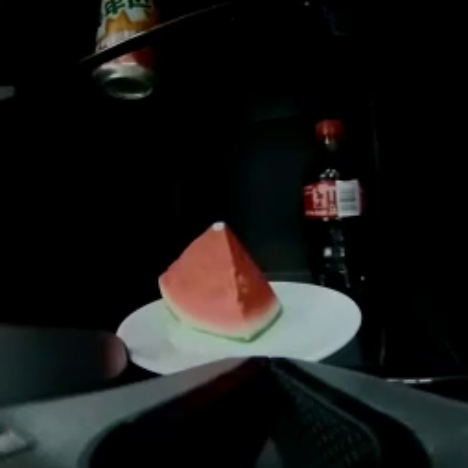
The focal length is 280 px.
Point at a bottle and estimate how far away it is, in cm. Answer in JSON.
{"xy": [330, 187], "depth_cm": 22.8}
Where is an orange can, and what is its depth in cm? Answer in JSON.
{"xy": [129, 10], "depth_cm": 19.1}
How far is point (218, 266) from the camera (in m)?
0.159
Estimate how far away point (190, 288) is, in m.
0.161
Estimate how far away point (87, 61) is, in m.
0.167
